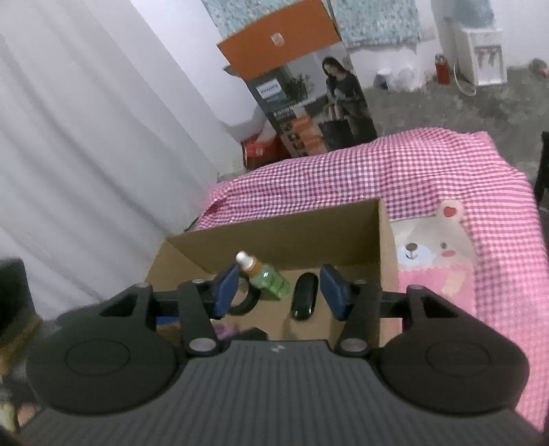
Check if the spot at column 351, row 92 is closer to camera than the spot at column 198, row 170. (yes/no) yes
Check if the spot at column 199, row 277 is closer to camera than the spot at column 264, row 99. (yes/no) yes
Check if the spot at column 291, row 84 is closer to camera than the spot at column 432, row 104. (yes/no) yes
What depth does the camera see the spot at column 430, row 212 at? From the viewpoint of this photo, the spot at column 430, row 212 is 29.3 centimetres away.
